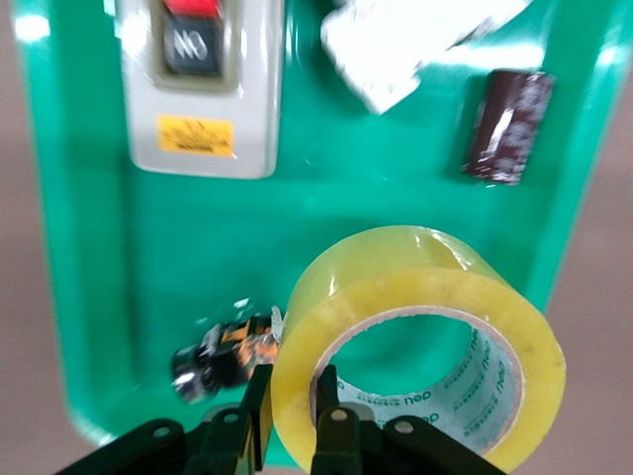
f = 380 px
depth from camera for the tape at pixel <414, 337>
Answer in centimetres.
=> 24.5
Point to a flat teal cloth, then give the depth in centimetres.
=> Flat teal cloth not found
